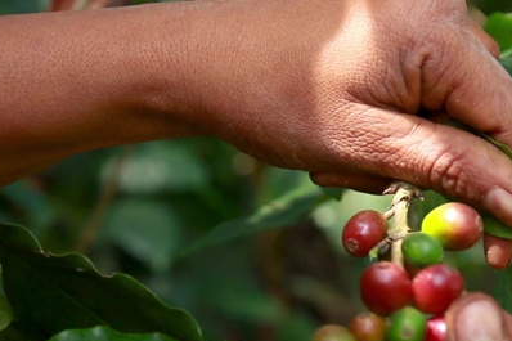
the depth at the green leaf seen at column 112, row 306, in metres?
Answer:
Approximately 0.416 m.
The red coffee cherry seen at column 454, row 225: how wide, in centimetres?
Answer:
Approximately 1.2 cm.
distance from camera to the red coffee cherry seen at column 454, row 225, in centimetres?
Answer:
Approximately 38.0 cm.
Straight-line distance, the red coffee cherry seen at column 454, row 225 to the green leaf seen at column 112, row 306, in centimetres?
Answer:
Approximately 9.7 cm.
